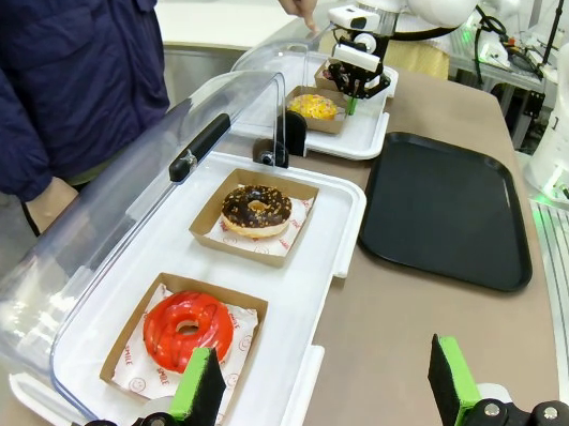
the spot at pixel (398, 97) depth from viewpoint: 869 mm.
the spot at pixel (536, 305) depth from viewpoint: 438 mm.
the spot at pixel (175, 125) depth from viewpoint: 361 mm.
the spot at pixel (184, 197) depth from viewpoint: 562 mm.
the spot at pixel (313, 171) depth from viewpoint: 587 mm.
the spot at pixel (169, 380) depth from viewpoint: 353 mm.
